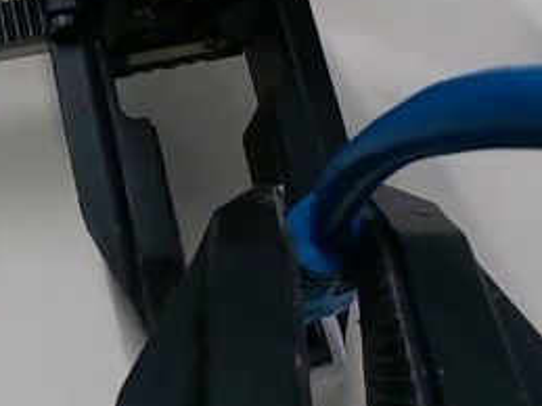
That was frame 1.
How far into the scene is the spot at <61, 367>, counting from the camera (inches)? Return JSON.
{"value_in": 5.8}
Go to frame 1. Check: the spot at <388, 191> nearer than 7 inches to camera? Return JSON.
{"value": true}
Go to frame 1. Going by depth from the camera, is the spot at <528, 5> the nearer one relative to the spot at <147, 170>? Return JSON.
{"value": false}
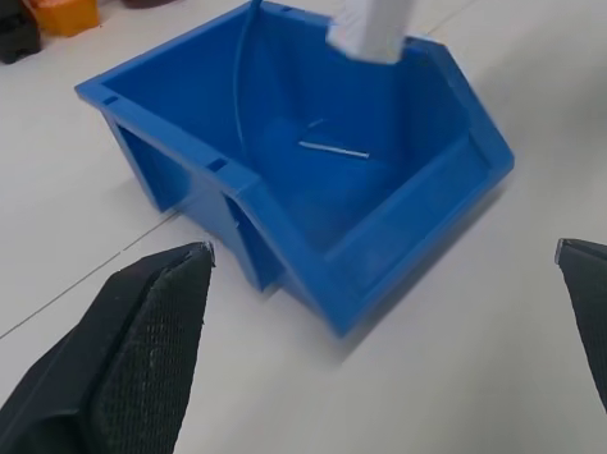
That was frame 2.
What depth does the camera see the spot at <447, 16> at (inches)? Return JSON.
{"value_in": 16.0}
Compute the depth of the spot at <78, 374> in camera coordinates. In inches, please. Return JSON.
{"value_in": 2.5}
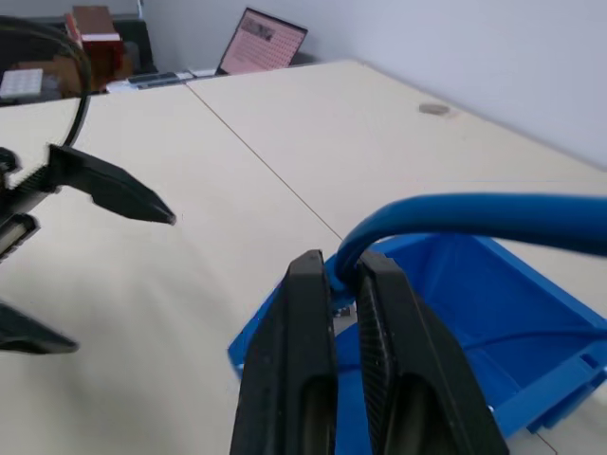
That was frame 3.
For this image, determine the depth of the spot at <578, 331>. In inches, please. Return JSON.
{"value_in": 7.4}
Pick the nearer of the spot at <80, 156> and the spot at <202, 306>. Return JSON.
{"value": "spot at <80, 156>"}
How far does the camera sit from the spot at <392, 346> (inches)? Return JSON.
{"value_in": 2.4}
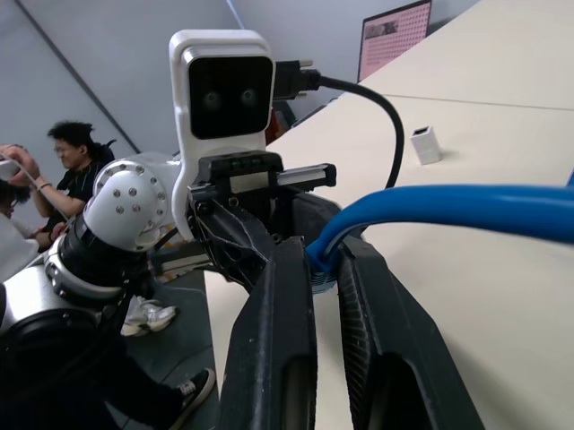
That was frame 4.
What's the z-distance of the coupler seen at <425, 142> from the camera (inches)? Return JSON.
{"value_in": 13.3}
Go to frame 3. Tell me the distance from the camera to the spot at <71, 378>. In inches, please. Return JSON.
{"value_in": 9.2}
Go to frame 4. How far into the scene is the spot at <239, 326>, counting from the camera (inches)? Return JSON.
{"value_in": 2.6}
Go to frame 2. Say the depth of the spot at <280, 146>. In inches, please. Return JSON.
{"value_in": 12.1}
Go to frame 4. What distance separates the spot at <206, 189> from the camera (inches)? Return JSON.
{"value_in": 6.2}
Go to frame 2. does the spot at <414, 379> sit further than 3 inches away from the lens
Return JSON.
{"value": true}
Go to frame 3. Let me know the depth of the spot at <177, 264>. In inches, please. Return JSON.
{"value_in": 12.5}
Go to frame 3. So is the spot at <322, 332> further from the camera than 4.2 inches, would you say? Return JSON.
{"value": false}
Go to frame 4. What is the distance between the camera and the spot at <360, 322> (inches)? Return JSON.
{"value_in": 2.6}
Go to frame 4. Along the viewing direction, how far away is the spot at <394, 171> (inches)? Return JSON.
{"value_in": 10.4}
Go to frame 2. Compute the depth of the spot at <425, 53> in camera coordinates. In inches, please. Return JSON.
{"value_in": 8.8}
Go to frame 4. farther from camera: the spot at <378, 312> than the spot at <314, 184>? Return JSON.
{"value": false}
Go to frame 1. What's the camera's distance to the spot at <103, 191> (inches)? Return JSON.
{"value_in": 5.4}
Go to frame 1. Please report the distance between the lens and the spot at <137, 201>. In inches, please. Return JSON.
{"value_in": 5.4}
